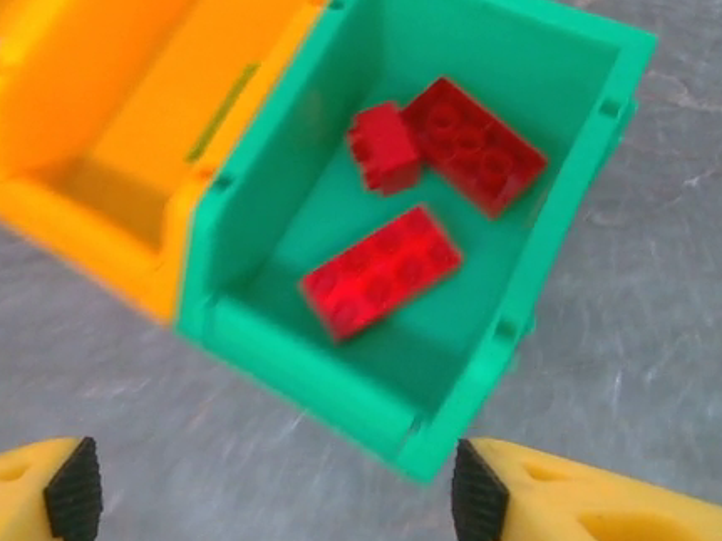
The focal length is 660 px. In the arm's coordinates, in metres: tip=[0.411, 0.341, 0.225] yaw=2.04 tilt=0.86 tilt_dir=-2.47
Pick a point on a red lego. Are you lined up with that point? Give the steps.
Red lego: pixel (409, 253)
Where the gripper would land, going straight down: (381, 482)
Gap right in the image ≈ 0.019 m
Gap up in the image ≈ 0.092 m
Image right, in the arm's axes = (cos(yaw), sin(yaw)) = (cos(2.04), sin(2.04)) = (-0.452, 0.892)
Image up, in the arm's axes = (-sin(yaw), cos(yaw)) = (-0.892, -0.452)
Move = gap right · image right + gap up · image up = 0.019 · (-0.452, 0.892) + 0.092 · (-0.892, -0.452) = (-0.091, -0.025) m
New position = tip + move = (0.411, 0.341) + (-0.091, -0.025) = (0.320, 0.316) m
Distance to move = √((-0.091)² + (-0.025)²) = 0.094 m
Lined up (within 0.02 m)? 0.094 ≥ 0.02, so no
